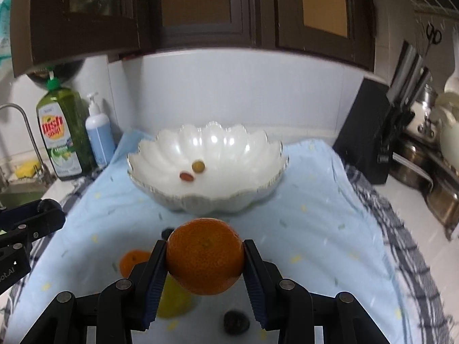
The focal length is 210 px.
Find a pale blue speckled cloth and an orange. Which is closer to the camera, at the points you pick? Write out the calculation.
Pale blue speckled cloth: pixel (313, 228), depth ≈ 28.3 cm
Orange: pixel (204, 251), depth ≈ 9.7 cm
Comparison: 9.7 < 28.3
Closer to the camera: orange
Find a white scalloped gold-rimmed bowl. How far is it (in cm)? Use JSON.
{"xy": [245, 165], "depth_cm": 41.7}
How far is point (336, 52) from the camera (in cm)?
41.0
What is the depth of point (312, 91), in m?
0.43
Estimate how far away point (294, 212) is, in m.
0.32
